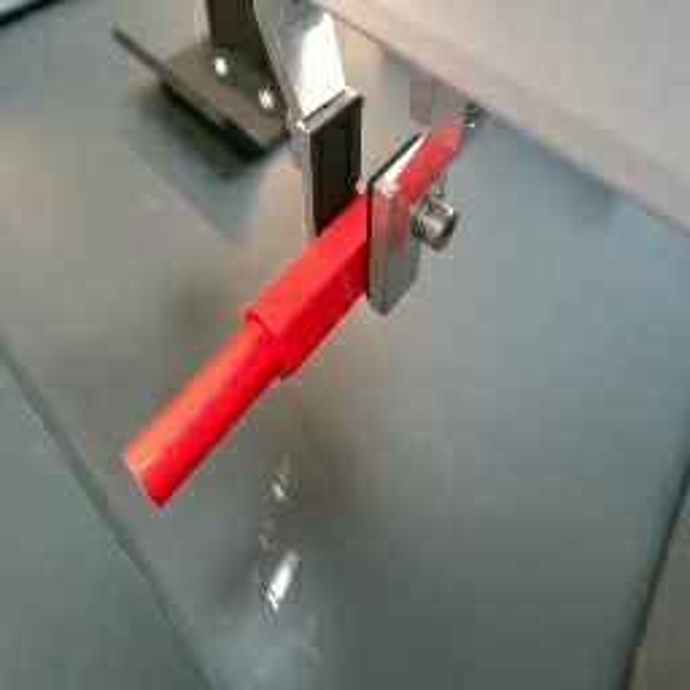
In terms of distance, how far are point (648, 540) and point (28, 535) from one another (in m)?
0.253

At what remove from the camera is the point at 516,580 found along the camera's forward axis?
173 mm

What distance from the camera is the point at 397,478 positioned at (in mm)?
191

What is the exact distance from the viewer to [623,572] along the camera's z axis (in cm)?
17.5

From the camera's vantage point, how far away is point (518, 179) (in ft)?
0.932

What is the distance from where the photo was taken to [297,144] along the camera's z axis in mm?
142

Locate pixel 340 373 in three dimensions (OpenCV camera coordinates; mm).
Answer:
(2, 11, 215)

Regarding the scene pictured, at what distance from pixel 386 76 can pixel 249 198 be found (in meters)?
0.148

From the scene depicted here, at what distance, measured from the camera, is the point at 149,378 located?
0.212 metres

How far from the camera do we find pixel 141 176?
0.280 meters

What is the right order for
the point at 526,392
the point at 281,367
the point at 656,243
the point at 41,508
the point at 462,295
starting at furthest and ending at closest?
the point at 656,243
the point at 462,295
the point at 526,392
the point at 41,508
the point at 281,367

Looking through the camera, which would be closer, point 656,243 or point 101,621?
point 101,621

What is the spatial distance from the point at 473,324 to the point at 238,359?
14.4 centimetres

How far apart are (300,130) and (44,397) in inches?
6.54

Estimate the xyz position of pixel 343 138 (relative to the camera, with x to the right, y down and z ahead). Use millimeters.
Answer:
(2, -54, 146)

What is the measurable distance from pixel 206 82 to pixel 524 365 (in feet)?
0.887

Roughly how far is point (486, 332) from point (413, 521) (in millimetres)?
90

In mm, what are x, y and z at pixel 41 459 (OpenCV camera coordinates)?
(-127, 37, 179)

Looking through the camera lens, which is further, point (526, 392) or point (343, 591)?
point (526, 392)

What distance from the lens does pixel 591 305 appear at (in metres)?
0.237

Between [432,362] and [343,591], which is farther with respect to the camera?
[432,362]

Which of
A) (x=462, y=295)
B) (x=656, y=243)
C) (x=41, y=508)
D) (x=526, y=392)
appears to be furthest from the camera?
(x=656, y=243)

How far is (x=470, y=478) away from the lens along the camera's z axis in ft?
0.629
